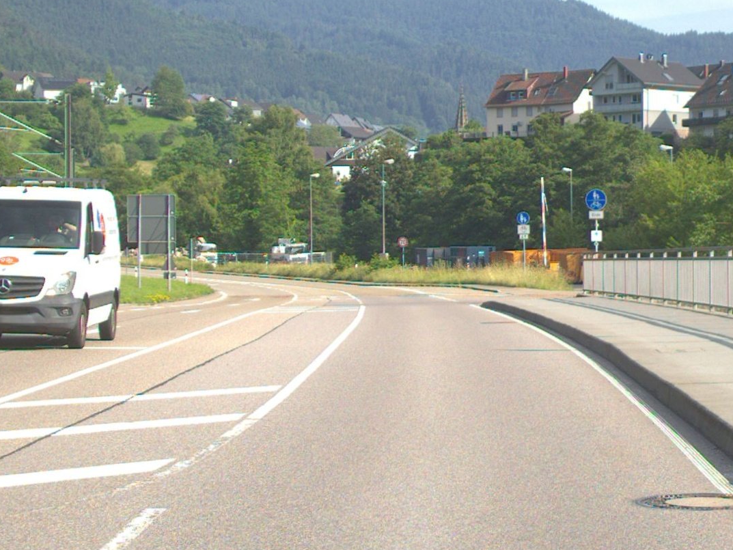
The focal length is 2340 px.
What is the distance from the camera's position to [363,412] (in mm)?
20325

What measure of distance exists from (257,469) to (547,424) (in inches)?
167

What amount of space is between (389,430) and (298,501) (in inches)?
197

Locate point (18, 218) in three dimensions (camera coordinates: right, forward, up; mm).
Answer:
(-5211, 35350, 844)

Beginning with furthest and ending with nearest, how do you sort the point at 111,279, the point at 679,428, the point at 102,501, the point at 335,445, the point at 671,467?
1. the point at 111,279
2. the point at 679,428
3. the point at 335,445
4. the point at 671,467
5. the point at 102,501

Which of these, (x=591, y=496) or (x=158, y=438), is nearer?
(x=591, y=496)

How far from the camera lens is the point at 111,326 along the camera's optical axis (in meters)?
33.7

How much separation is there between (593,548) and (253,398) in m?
10.8

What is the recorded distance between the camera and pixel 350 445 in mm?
17169

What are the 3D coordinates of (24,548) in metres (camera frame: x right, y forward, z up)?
(-1.68, 11.59, -1.34)

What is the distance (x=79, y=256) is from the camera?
3342 cm

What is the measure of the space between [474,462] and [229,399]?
632 cm

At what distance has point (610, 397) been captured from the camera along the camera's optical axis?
72.7 ft

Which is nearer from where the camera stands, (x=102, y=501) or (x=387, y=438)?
(x=102, y=501)

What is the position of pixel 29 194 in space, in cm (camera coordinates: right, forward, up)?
(-494, 3449, 117)

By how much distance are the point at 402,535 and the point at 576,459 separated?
4347mm

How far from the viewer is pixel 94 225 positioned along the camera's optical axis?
1380 inches

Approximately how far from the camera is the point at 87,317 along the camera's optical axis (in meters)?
33.0

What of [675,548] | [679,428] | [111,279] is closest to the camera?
[675,548]

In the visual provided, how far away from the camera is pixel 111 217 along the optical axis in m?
34.2

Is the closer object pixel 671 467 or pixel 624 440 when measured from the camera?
pixel 671 467

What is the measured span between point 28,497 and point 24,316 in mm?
19502

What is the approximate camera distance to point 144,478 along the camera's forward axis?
14.8 meters
